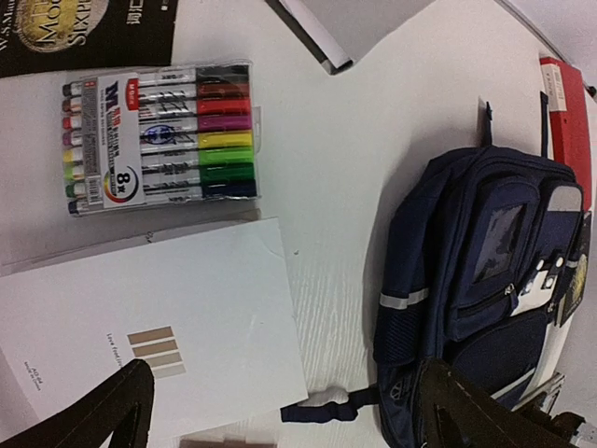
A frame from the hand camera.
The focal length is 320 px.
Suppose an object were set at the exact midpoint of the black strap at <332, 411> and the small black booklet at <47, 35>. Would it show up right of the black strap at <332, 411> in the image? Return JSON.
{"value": "no"}
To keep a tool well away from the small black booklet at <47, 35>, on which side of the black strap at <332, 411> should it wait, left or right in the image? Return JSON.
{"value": "right"}
